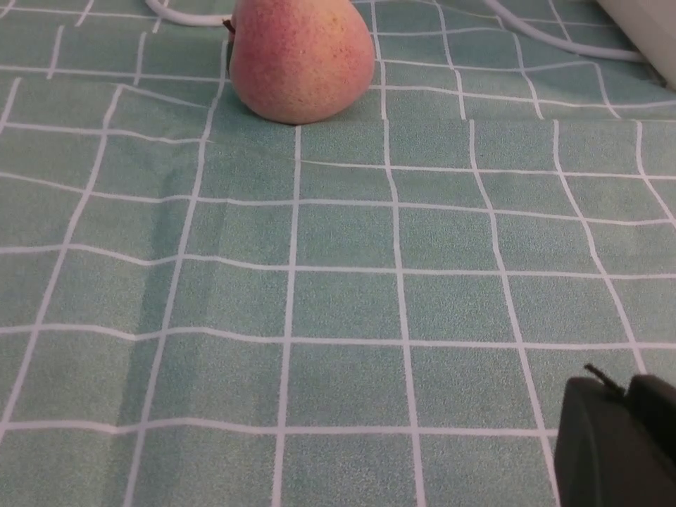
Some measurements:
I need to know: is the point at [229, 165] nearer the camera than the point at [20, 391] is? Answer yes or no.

No

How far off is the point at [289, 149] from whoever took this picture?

0.341 metres

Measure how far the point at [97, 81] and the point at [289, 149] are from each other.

0.125 metres

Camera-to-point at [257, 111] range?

0.348 metres

